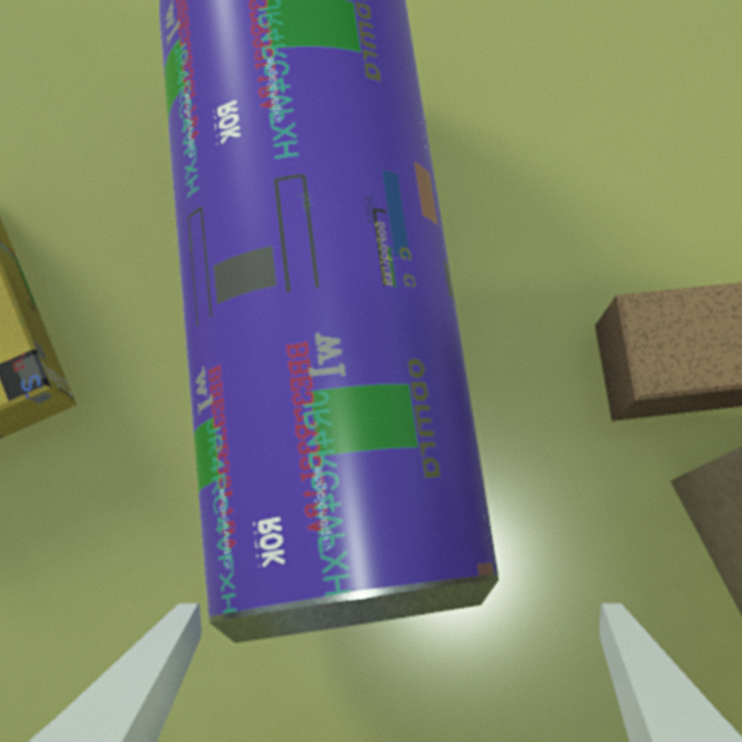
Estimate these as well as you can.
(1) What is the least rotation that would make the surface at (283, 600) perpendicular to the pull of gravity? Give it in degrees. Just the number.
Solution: 25
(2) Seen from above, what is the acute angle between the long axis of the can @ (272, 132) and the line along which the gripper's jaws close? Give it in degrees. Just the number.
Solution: 82
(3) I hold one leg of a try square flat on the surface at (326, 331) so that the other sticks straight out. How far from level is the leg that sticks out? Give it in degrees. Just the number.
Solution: 87
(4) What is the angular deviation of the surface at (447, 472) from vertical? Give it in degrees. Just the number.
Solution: 46
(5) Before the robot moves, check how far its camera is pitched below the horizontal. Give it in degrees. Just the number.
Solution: 75
